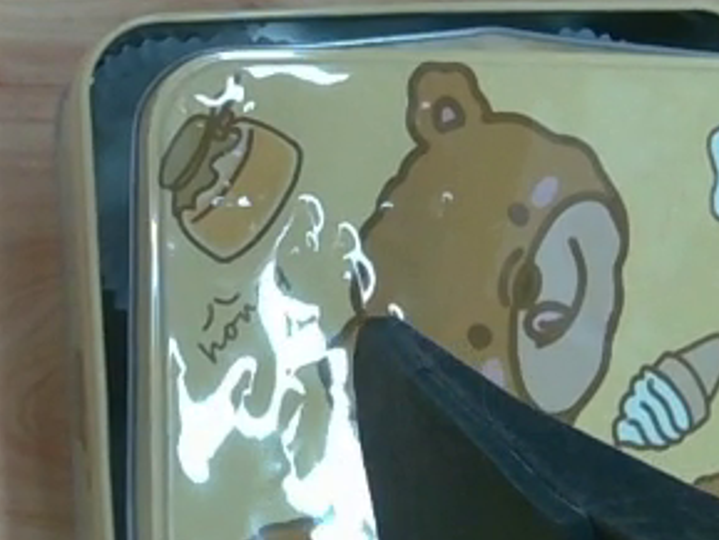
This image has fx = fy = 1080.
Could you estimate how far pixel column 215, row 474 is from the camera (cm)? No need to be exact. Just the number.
24
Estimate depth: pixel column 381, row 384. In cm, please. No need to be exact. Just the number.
14
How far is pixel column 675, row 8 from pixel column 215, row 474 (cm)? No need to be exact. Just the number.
20
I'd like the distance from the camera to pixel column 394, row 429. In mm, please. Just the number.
129
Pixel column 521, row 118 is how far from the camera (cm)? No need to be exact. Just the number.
26
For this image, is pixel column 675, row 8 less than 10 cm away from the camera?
no
